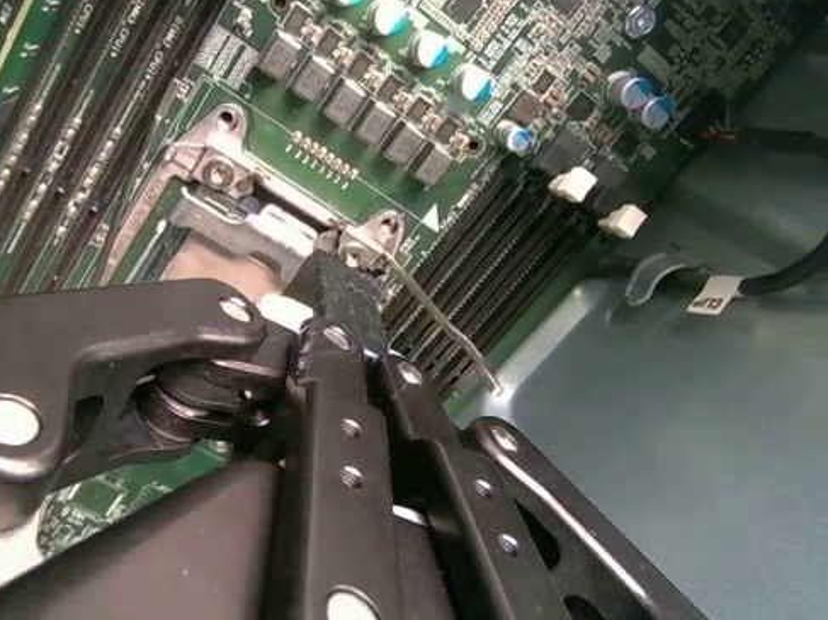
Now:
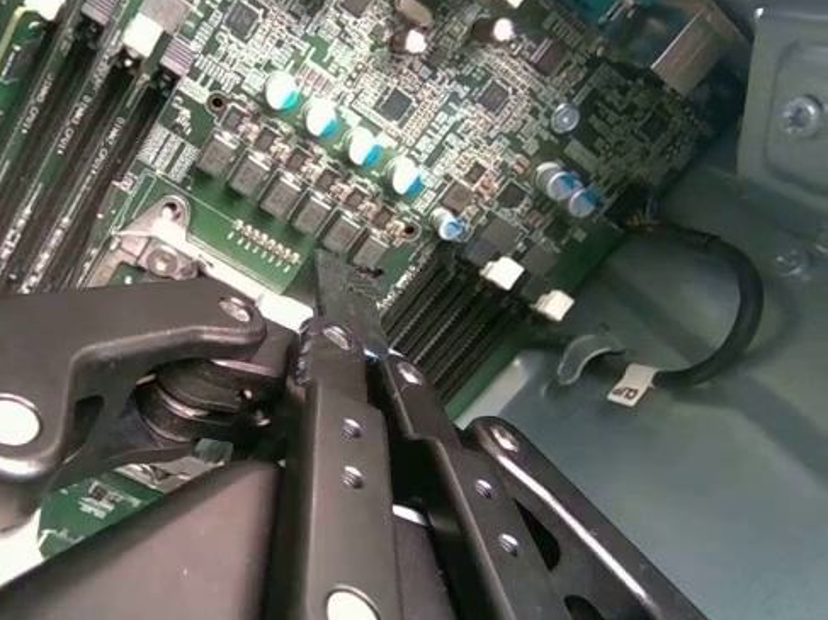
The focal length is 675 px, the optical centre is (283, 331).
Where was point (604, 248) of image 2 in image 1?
[675, 164]
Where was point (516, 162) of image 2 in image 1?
[587, 70]
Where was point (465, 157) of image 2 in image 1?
[534, 64]
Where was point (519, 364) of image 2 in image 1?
[579, 294]
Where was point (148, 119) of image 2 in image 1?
[208, 19]
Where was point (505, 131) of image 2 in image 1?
[577, 36]
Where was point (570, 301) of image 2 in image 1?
[643, 216]
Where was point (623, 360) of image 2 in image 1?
[699, 276]
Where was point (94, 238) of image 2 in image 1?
[147, 149]
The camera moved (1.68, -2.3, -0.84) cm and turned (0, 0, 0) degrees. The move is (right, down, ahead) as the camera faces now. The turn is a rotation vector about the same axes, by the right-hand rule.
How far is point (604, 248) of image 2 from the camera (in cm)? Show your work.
Match in image 1: (675, 164)
Lens distortion: small
Corrected for the turn = (675, 164) rotated by (0, 0, 0) degrees = (675, 164)
Disparity in y = 164 - 248 = -84 px
Pixels from centre = 164 - 331 = -167 px
Depth = (focal length * move down - pixels from centre * move ahead) / disparity = (675 * (-2.3) - (-167) * (-0.84)) / (-84) = (-1552.5 - 140.28) / (-84) = -1692.78 / (-84) = 20.2 cm
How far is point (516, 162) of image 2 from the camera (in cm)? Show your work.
Match in image 1: (587, 70)
Lens distortion: small
Corrected for the turn = (587, 70) rotated by (0, 0, 0) degrees = (587, 70)
Disparity in y = 70 - 162 = -92 px
Pixels from centre = 70 - 331 = -261 px
Depth = (focal length * move down - pixels from centre * move ahead) / disparity = (675 * (-2.3) - (-261) * (-0.84)) / (-92) = (-1552.5 - 219.24) / (-92) = -1771.74 / (-92) = 19.3 cm
